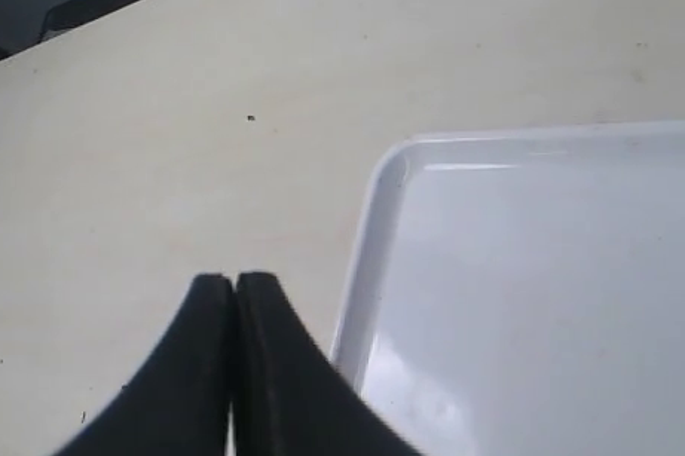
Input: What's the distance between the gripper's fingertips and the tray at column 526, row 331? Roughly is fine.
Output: 25cm
